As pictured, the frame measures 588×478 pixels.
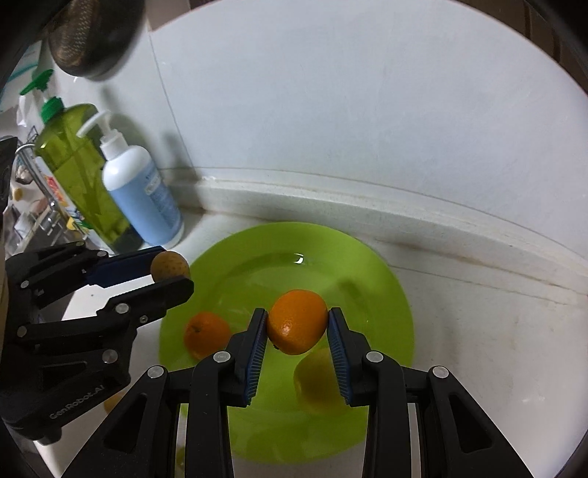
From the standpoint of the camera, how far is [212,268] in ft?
0.70

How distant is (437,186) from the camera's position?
177mm

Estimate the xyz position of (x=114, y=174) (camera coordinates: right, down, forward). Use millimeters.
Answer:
(-178, -76, 158)

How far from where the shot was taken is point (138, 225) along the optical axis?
0.21 m

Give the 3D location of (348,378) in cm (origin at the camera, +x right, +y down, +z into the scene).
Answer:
(1.8, 4.5, 7.1)

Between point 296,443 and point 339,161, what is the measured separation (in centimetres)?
23.7

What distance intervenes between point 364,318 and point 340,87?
0.617ft

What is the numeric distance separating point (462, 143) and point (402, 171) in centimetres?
6.4

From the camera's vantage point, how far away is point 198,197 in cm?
27.4

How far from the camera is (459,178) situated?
15.9 cm

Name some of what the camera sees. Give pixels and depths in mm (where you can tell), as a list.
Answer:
- brown fruit (170, 266): 122 mm
- green bottle (79, 166)
- orange (297, 321): 107 mm
- pump bottle (142, 195): 186 mm

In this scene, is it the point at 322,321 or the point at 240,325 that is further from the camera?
the point at 240,325

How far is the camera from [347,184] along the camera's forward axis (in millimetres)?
212

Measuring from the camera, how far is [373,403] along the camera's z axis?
0.06 meters

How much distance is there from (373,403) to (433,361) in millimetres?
141

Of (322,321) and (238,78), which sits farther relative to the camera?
(238,78)

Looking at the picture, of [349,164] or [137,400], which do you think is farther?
[349,164]

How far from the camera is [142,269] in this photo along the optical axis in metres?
0.12
